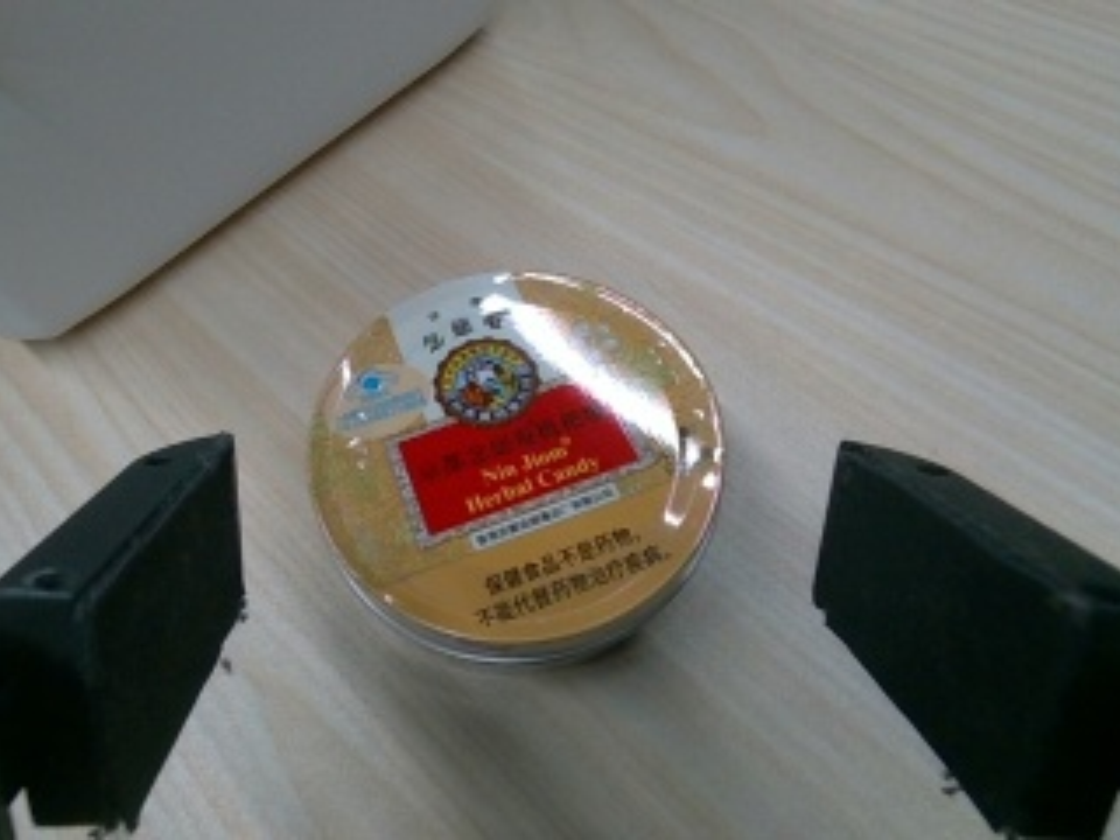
Question: Tell me if the round gold candy tin near [519, 425] would slide into a 0.2 meters opening without touching the sides. Return JSON.
Answer: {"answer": true}

Question: Let me know the depth of the round gold candy tin near [519, 425]. Use metres. Return JSON.
Answer: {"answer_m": 0.129}

